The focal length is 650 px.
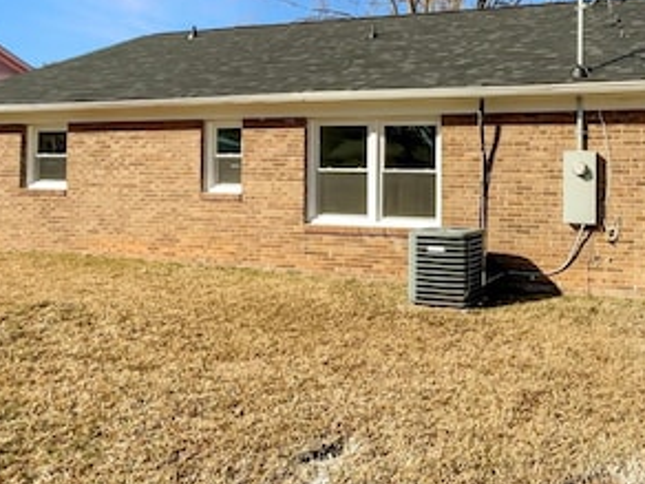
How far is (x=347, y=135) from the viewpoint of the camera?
9.57 metres

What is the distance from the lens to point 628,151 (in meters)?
7.38

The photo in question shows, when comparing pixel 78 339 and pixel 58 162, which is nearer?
pixel 78 339

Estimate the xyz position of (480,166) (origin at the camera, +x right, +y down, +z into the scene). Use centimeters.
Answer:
(209, -99, 835)

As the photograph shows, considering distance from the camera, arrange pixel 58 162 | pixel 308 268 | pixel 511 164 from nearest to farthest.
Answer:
pixel 511 164, pixel 308 268, pixel 58 162

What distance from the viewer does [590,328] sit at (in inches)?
254

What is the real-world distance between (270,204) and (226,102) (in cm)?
162

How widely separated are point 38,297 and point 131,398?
4.15 metres

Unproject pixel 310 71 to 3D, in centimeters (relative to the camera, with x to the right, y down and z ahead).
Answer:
(-15, -270, 1034)

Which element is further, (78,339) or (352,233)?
(352,233)

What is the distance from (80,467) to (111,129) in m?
8.34

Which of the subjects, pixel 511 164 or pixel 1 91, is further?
pixel 1 91

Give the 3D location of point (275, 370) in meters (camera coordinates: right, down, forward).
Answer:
(-0.33, 1.01, 5.69)

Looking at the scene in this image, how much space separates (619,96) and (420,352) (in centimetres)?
404

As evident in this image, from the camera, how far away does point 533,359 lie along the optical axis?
18.4ft

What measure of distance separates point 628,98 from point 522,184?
1715mm

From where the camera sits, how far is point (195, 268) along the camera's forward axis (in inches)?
416

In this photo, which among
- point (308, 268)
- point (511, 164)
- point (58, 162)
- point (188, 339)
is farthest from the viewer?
point (58, 162)

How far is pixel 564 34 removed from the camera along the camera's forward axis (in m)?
9.51

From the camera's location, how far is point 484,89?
7852 mm

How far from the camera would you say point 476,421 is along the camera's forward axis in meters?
4.35

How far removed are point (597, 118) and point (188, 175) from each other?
6.35 m

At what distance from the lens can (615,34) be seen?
28.9ft
